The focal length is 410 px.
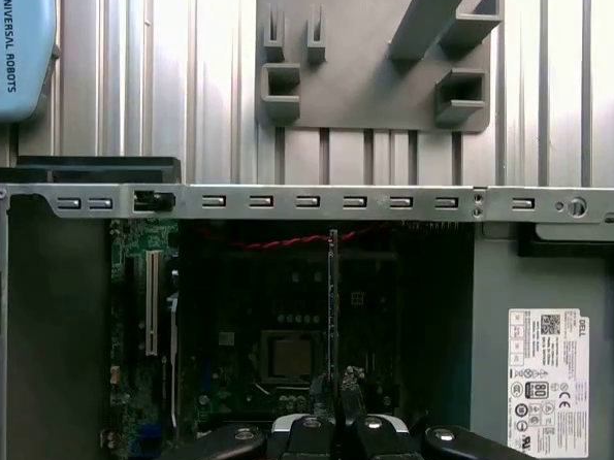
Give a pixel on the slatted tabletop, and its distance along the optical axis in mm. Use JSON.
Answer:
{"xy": [114, 81], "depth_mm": 361}

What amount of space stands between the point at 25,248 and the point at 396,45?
31.0 centimetres

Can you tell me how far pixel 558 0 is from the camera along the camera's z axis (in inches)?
14.38

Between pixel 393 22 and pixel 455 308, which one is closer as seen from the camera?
pixel 455 308

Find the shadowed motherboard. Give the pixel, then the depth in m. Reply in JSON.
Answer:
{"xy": [138, 253], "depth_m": 0.348}

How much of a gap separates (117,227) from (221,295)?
106 mm

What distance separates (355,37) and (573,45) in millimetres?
198

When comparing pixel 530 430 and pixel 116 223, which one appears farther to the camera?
pixel 116 223

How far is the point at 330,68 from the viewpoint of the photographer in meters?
0.356

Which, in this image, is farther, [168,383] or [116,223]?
[116,223]

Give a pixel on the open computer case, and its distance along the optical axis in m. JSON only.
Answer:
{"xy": [311, 200], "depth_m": 0.193}

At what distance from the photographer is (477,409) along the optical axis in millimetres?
210

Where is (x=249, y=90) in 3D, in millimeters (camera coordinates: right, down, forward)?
(-51, -124, 362)

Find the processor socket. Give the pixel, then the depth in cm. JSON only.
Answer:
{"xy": [289, 355], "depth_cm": 34.5}

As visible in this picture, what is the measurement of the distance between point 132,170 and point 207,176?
151mm

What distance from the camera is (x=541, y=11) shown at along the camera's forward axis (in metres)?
0.365

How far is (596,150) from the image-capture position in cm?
36.4

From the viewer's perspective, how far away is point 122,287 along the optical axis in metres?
0.346

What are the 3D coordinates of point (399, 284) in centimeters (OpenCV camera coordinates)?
(8.0, 4.7, 35.4)

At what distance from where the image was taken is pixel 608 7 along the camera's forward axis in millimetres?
365

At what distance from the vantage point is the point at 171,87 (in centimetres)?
36.1
